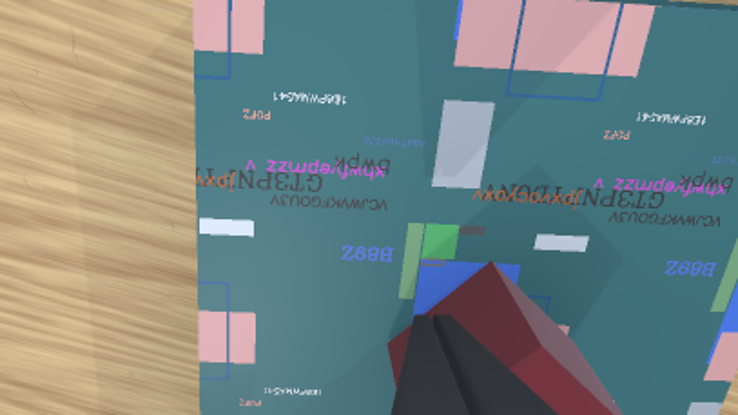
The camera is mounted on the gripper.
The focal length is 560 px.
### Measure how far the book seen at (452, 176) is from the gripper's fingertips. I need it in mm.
31

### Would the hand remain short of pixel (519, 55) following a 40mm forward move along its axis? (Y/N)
N.

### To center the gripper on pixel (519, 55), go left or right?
right

